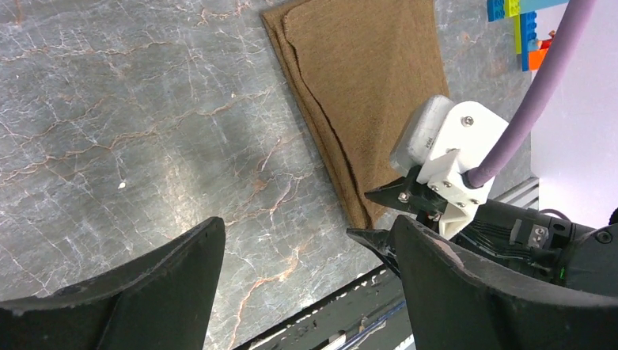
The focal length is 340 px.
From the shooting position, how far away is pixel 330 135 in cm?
33.5

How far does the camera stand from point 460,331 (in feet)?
0.271

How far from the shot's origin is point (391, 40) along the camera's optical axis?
38.8 cm

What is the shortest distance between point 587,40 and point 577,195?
0.295m

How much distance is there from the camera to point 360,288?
39.0cm

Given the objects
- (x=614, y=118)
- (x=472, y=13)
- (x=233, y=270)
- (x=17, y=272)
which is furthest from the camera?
(x=614, y=118)

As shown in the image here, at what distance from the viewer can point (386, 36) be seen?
383 mm

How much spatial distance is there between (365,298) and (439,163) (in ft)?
0.915

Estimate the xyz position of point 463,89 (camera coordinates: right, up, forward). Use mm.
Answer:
(225, 125, 497)

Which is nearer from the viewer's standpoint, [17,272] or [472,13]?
[17,272]

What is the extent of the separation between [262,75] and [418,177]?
0.176m

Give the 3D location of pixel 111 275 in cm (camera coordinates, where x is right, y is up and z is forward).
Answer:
(-5.0, -2.5, 8.5)

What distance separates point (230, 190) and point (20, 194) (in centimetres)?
13.2

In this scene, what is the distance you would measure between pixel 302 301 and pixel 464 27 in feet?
1.415

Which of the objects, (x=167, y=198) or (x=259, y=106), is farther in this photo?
(x=259, y=106)

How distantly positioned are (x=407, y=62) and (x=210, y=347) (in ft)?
1.196

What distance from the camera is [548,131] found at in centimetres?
68.6

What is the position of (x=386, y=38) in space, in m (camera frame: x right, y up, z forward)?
(0.087, 0.152, 0.383)

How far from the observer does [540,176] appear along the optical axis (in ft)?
2.379

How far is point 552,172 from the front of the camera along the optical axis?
70.3 centimetres

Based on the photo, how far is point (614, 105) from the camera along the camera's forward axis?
60.3 centimetres

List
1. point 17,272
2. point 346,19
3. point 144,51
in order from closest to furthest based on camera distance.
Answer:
point 17,272 → point 144,51 → point 346,19

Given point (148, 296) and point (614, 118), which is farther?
point (614, 118)
